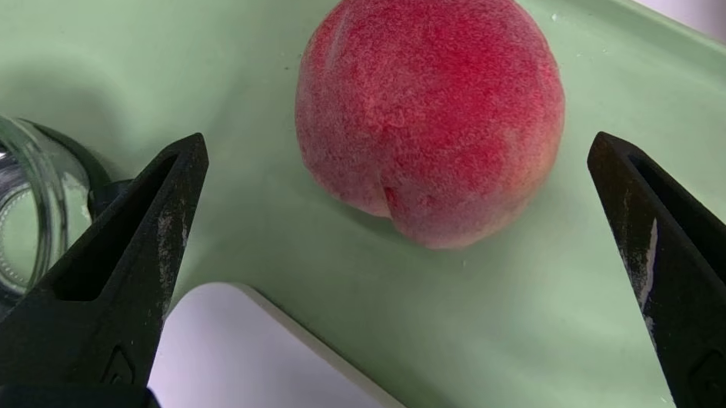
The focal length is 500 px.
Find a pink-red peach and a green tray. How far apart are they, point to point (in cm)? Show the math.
Pink-red peach: at (429, 101), depth ≈ 10.7 cm
Green tray: at (108, 12), depth ≈ 19.0 cm
Gap in the image plane ≈ 11.9 cm
Depth gap = 19.0 − 10.7 = 8.3 cm
Straight-line distance = √(gap in the image plane² + depth gap²) = √(11.9² + 8.3²) = 14.5 cm
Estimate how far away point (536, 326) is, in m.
0.17
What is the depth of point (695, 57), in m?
0.17
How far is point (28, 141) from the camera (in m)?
0.13
